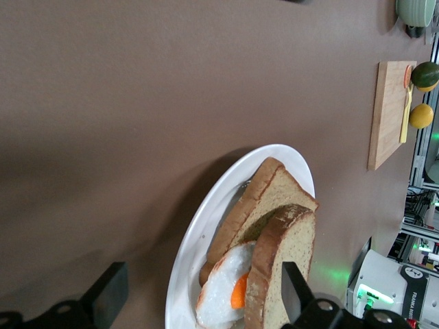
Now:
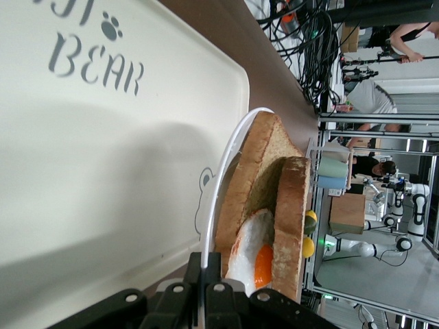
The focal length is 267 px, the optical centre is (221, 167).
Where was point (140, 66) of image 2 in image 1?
out of view
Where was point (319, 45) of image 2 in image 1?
out of view
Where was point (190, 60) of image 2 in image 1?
out of view
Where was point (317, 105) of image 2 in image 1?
out of view
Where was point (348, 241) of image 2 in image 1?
out of view
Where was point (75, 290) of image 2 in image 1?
out of view
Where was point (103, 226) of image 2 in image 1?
out of view
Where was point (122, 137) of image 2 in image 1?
out of view
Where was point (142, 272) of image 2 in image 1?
out of view
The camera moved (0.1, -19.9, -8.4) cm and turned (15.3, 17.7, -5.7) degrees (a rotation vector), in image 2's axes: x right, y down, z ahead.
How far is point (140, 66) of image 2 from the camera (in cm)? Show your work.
In image 1: out of view, so can't triangulate
Depth ~ 23.8 cm
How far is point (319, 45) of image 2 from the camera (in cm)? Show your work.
In image 1: out of view, so can't triangulate
Depth ~ 83.0 cm
